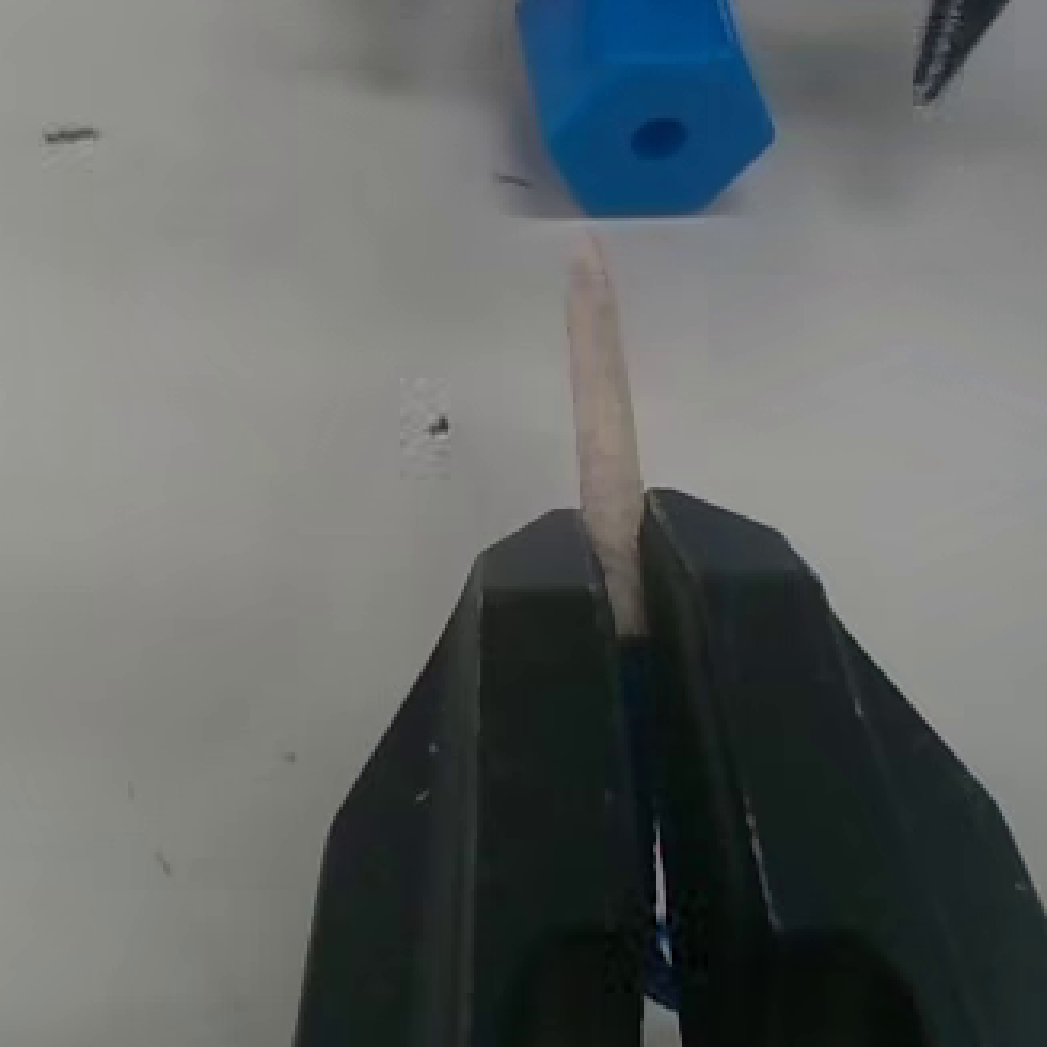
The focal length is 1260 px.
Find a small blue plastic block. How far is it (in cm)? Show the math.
Location: (648, 100)
Edges: (534, 104), (734, 34)
Apparent span = sqrt((734 - 534)^2 + (104 - 34)^2) = 212 px
True span: about 2.7 cm
Depth = focal length * true span / apparent span = 1260 * 2.7 / 212 = 16.0 cm
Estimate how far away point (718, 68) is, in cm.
15.4
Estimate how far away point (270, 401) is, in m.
0.147
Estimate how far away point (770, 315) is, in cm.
16.4
